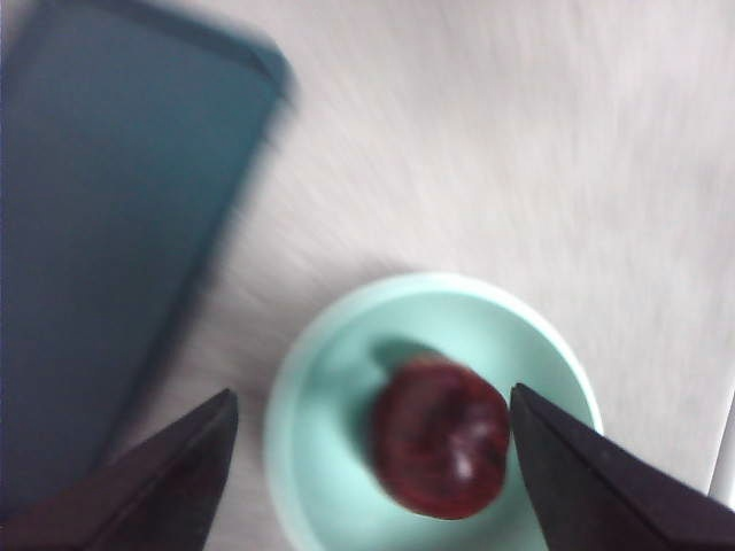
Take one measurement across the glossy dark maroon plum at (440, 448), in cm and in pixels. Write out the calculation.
True size: about 5.9 cm
Endpoints: (440, 356), (440, 517)
Apparent size = 517 - 356 = 161 px
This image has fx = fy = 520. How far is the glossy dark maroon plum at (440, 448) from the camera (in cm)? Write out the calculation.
Depth = focal length * true size / apparent size = 520 * 5.9 / 161 = 19.1 cm
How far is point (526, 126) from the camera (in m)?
0.28
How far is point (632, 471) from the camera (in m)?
0.08
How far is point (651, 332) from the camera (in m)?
0.25
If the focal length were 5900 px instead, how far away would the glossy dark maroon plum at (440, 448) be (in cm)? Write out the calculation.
Depth = focal length * true size / apparent size = 5900 * 5.9 / 161 = 216.2 cm
